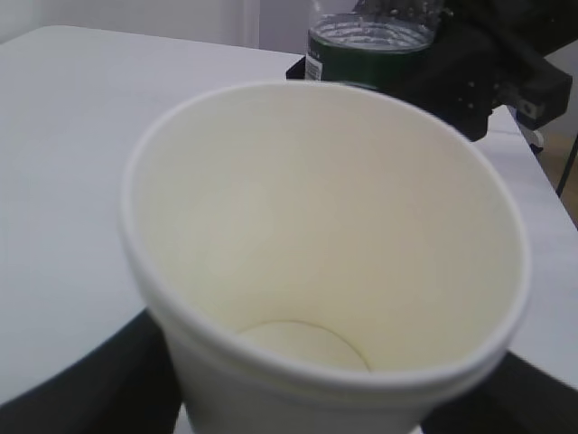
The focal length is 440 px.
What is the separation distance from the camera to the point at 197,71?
0.49m

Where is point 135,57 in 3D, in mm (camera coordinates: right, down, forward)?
(-175, -166, 512)

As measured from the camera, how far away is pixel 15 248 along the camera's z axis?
253 mm

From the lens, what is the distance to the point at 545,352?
219 millimetres

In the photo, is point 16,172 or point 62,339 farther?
point 16,172

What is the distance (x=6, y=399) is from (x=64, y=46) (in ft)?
1.49

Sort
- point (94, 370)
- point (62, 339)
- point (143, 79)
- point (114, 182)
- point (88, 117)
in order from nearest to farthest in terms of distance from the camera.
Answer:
1. point (94, 370)
2. point (62, 339)
3. point (114, 182)
4. point (88, 117)
5. point (143, 79)

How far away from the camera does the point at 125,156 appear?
339mm

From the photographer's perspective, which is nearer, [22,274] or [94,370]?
[94,370]

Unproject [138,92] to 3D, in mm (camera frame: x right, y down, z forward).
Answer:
(-146, -106, 434)

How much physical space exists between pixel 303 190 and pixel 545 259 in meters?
0.22

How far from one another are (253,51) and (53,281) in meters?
0.41

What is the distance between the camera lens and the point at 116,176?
31.6 centimetres

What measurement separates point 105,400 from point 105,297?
17.6cm

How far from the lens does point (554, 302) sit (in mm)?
246

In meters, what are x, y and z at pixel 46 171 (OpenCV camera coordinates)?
(-0.171, -0.022, 0.317)

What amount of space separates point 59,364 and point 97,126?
23.1 cm

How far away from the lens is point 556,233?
297 millimetres

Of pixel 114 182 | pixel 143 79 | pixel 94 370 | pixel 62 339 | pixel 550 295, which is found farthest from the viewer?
pixel 143 79

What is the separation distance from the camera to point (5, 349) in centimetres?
20.1

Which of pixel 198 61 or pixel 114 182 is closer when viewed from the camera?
pixel 114 182

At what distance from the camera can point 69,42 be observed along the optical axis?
0.54 metres
